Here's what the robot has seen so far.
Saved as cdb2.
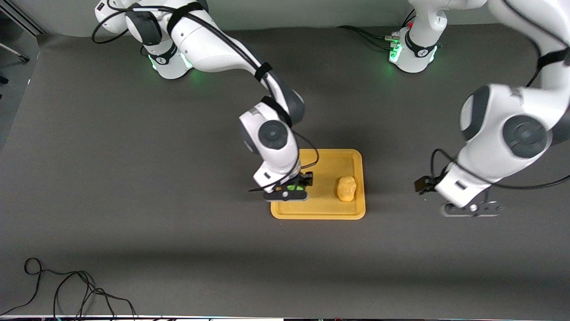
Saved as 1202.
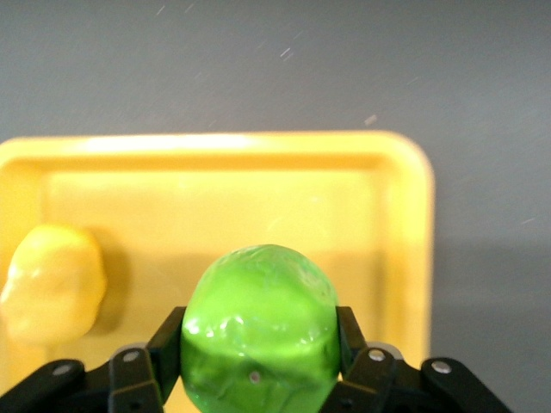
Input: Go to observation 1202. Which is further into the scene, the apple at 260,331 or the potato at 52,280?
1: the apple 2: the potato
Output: 2
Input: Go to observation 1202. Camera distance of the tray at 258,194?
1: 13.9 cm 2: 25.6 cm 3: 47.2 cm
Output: 2
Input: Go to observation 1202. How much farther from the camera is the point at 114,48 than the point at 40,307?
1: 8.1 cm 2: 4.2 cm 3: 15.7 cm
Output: 2
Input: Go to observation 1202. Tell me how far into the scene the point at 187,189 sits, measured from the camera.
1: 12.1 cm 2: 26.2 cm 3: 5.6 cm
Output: 2
